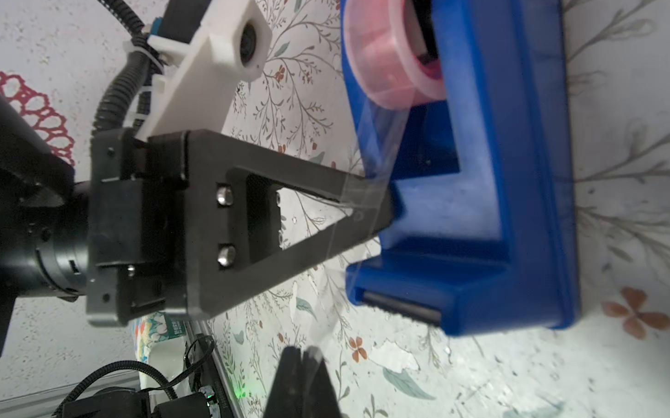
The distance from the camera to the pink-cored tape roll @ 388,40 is 4 inches.
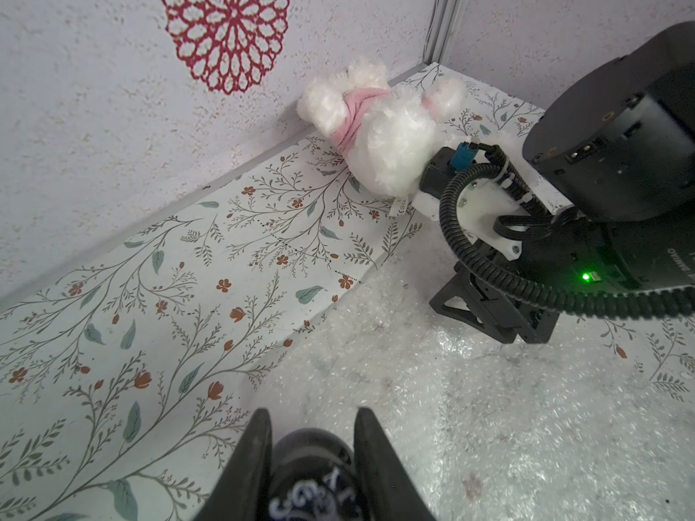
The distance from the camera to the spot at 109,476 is 9 inches.
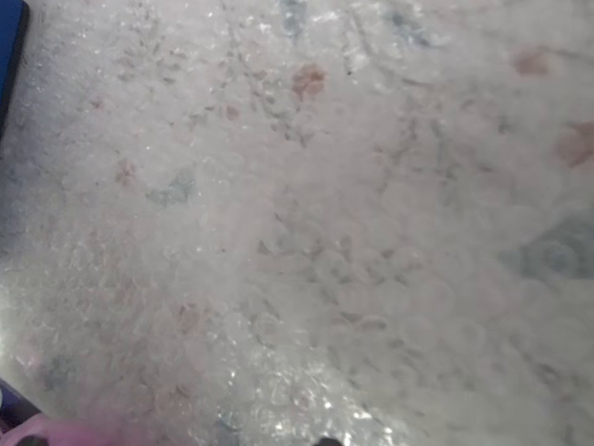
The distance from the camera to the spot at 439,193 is 6 inches.
